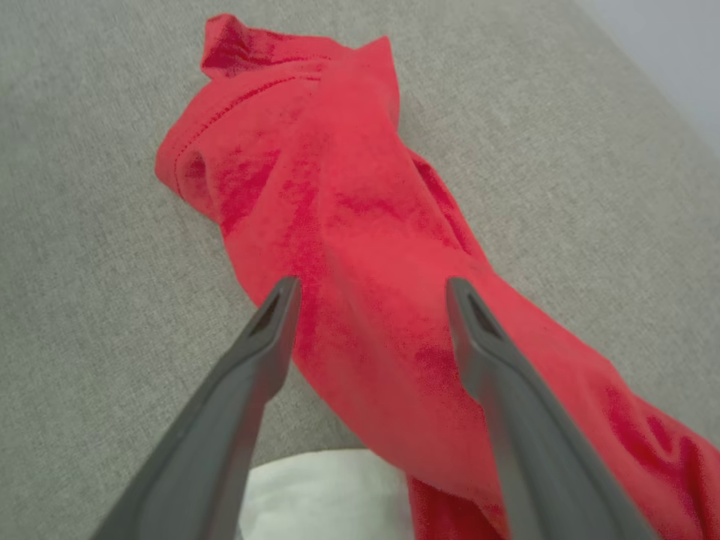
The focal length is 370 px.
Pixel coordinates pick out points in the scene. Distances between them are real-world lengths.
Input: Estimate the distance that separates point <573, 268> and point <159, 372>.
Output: It comes to 20.8 cm.
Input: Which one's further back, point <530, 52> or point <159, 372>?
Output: It would be point <530, 52>.
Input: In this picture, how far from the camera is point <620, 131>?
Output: Looks like 23.0 cm.
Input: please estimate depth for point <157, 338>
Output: 16.4 cm from the camera.
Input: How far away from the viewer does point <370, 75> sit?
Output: Around 15.8 cm.
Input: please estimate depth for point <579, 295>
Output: 18.6 cm or so.
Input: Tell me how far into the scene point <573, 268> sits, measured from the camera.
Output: 19.0 cm from the camera.
